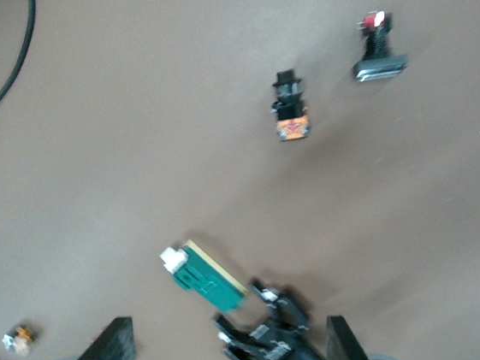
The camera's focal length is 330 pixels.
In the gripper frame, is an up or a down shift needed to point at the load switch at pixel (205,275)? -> It's down in the gripper's frame.
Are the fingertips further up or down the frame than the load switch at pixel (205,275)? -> In the frame, the fingertips appear further down.
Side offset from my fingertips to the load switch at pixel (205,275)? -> Should be 5.2 cm left.
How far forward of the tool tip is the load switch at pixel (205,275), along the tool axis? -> 30.3 cm ahead.
